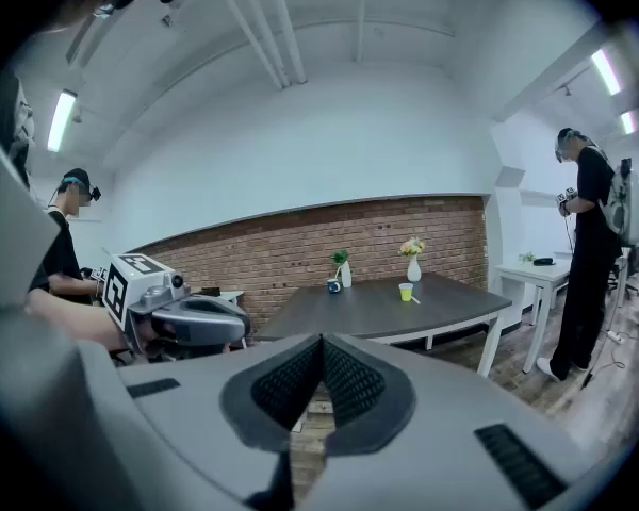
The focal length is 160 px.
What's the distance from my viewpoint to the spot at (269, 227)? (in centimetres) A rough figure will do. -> ~144 cm
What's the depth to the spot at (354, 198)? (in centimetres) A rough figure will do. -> ~119 cm
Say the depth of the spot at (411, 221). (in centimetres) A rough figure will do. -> ~127 cm
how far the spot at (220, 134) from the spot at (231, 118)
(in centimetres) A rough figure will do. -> ~21 cm
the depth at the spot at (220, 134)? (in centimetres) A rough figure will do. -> ~128 cm
